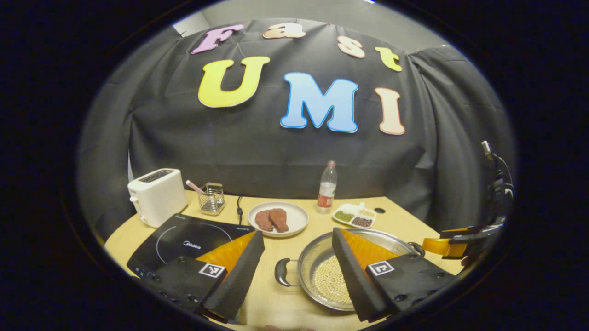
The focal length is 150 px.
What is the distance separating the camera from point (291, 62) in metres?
0.545

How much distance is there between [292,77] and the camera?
561 mm

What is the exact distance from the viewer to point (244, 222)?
473 millimetres

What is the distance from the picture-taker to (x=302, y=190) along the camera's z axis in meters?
0.707

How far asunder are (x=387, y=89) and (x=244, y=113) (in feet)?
2.540

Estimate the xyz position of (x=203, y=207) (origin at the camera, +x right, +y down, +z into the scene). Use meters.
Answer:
(-0.356, 0.179, 0.475)

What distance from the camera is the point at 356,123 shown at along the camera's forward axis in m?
0.636

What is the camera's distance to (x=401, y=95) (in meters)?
0.603

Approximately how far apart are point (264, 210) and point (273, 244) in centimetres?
19.2

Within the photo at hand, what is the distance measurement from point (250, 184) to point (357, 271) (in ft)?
2.181

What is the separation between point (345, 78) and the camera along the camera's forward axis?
1.904 ft

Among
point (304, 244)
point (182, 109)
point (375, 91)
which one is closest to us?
point (304, 244)

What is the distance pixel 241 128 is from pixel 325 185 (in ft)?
1.487

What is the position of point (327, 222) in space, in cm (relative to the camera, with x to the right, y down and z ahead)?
(13.0, 24.3, 52.0)

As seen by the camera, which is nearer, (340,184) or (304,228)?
(304,228)

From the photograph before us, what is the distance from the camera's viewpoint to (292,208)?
0.583 meters

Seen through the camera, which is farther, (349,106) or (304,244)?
(349,106)

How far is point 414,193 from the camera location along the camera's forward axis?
706 millimetres

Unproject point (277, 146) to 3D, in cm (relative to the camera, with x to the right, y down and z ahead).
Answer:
(-7.4, -10.3, 64.5)

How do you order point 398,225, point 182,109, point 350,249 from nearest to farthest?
point 350,249 → point 398,225 → point 182,109

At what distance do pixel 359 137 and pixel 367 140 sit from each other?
0.183 feet

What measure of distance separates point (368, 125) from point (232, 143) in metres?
0.660

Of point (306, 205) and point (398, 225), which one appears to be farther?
point (306, 205)
